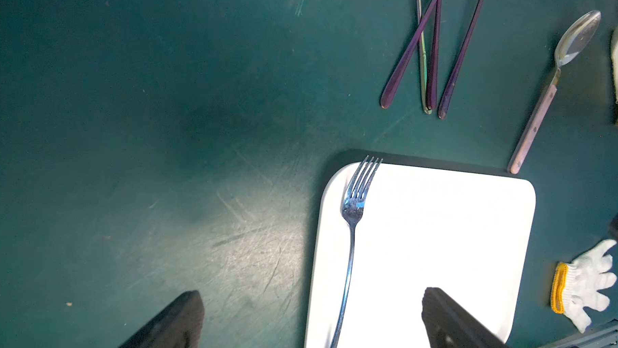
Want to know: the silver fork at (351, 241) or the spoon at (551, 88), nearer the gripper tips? the silver fork
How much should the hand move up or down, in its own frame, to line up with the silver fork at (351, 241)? 2.8 inches down
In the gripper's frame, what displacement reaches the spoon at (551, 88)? 11.8 inches right, 1.0 inches up and 9.0 inches forward
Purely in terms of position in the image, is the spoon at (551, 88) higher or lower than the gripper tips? higher
